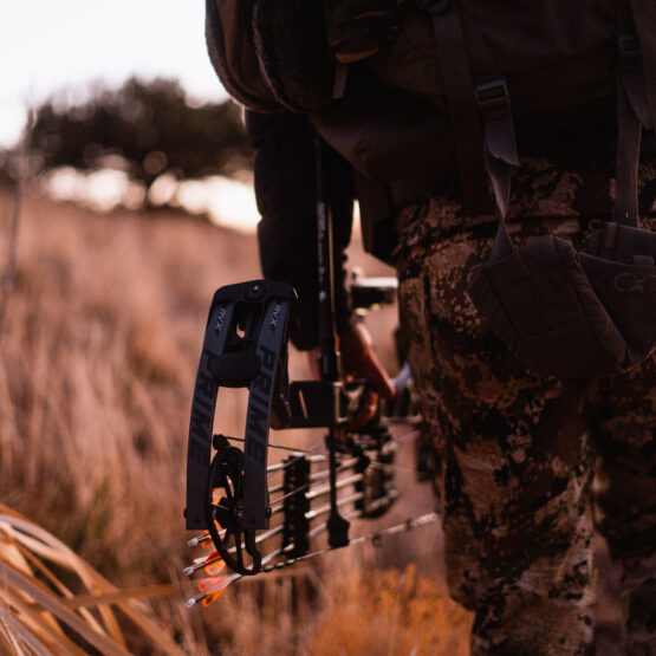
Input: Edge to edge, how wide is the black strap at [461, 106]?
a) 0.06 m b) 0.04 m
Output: b) 0.04 m
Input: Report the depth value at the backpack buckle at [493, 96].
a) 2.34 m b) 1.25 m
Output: b) 1.25 m
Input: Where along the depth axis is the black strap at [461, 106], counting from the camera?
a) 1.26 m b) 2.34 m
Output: a) 1.26 m
